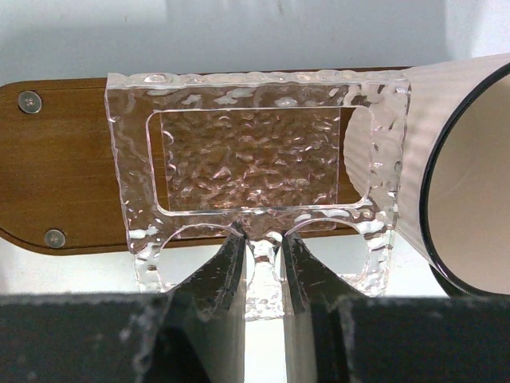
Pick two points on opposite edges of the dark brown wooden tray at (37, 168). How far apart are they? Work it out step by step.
Physical size: about 9.7 cm
Opposite edges: (23, 81), (46, 254)
Size in pixels = sqrt((46 - 23)^2 + (254 - 81)^2) = 175 px
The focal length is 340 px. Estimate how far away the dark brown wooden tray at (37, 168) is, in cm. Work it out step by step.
Depth = focal length * physical size / size in pixels = 340 * 9.7 / 175 = 18.8 cm
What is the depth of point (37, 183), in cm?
19.2
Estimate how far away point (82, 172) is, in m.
0.192
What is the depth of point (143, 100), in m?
0.106
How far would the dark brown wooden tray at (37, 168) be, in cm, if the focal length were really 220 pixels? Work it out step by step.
Depth = focal length * physical size / size in pixels = 220 * 9.7 / 175 = 12.2 cm
